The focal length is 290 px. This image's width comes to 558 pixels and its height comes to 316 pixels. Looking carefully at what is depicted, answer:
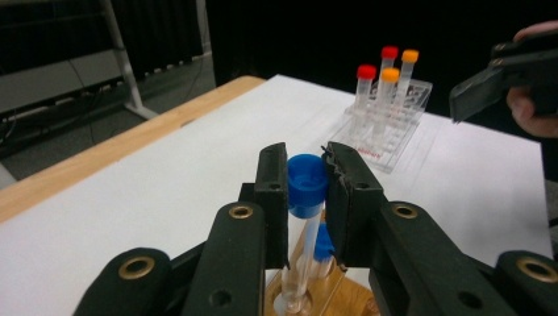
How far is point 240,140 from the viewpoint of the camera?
0.448 metres

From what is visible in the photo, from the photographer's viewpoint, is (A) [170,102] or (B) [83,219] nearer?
(B) [83,219]

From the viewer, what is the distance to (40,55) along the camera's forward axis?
1.559m

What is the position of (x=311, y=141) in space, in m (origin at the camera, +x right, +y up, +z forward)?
(0.050, 0.027, 0.448)

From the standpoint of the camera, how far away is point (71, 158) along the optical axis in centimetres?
43.5

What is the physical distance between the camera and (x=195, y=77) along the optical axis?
2284 mm

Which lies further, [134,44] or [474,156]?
[134,44]

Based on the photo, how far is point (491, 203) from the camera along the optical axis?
341mm

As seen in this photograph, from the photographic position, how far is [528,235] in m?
0.305

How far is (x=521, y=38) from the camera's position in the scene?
8.33 inches

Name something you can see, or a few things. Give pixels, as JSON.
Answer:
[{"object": "clear tube", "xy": [307, 181]}]

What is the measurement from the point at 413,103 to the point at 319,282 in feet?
1.066

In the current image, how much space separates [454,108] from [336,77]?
925 millimetres

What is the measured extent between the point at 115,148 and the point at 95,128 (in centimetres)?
142.7

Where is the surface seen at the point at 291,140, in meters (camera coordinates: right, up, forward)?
(0.019, 0.029, 0.449)

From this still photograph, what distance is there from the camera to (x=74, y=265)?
0.271 m

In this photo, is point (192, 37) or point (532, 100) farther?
point (192, 37)

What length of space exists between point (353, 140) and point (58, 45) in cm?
193.0
